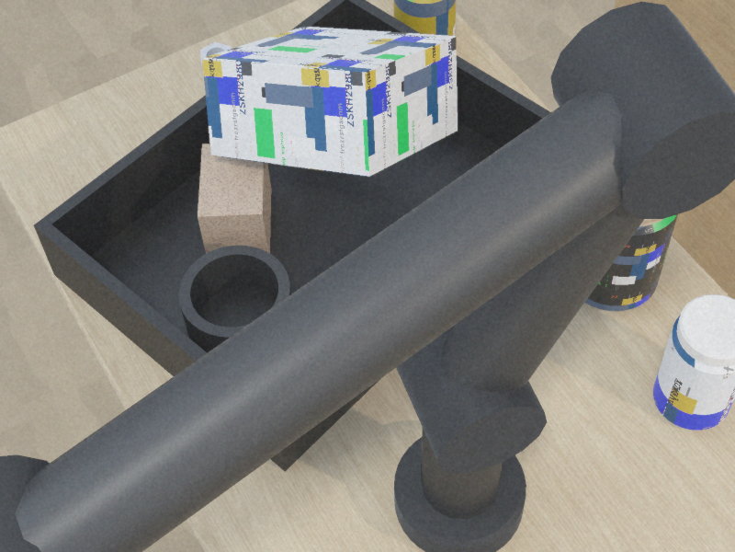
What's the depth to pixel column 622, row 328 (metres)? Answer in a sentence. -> The camera sees pixel column 622, row 328 at a depth of 1.058 m.
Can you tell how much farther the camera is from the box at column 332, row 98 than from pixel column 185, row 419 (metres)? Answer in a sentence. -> The box at column 332, row 98 is more remote from the camera than pixel column 185, row 419 by 0.410 m.
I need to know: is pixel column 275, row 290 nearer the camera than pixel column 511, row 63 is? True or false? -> true
